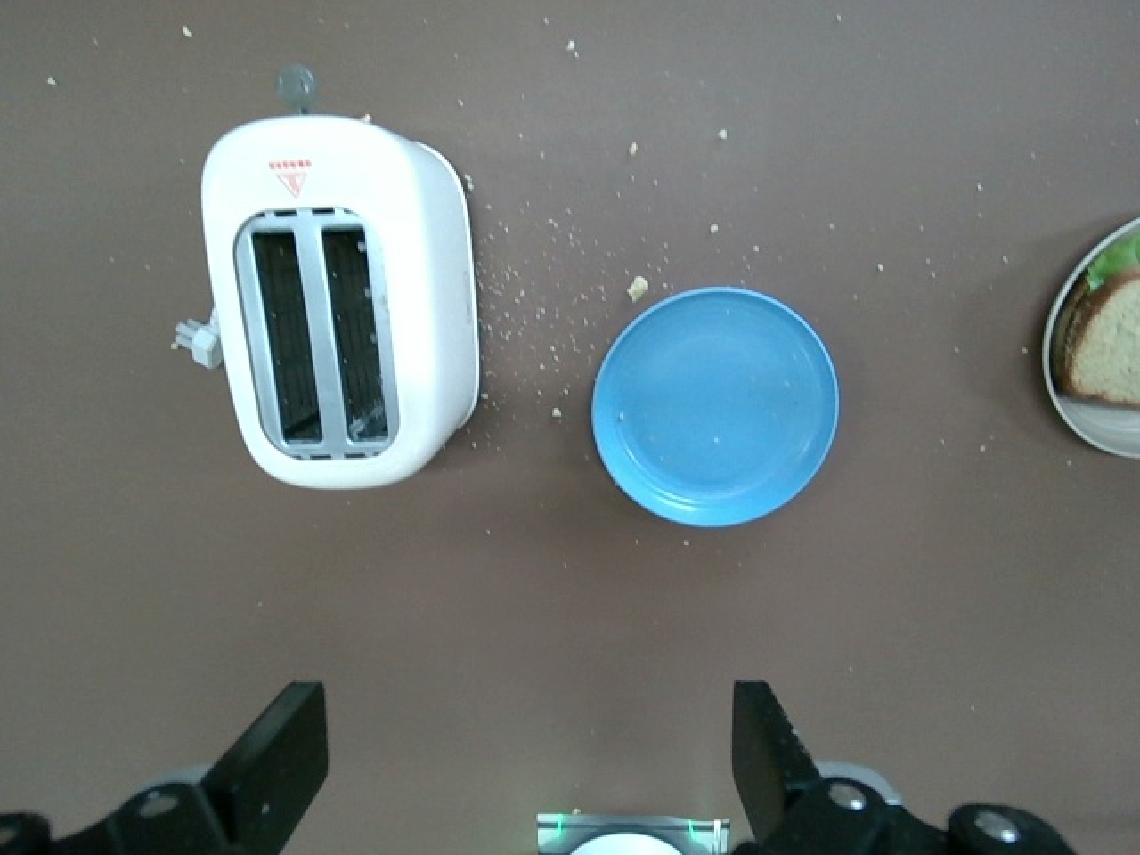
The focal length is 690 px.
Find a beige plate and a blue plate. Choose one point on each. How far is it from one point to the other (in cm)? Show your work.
Beige plate: at (1110, 428), depth ~ 56.2 cm
Blue plate: at (718, 387), depth ~ 56.9 cm
Difference in the image plane ~ 32.4 cm
Depth difference = 56.9 - 56.2 = 0.7 cm
Total distance = sqrt(difference in the image plane**2 + depth difference**2) = sqrt(32.4**2 + 0.7**2) = 32.4 cm
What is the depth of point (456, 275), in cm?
48.5
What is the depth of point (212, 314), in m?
0.568
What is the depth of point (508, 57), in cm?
51.3
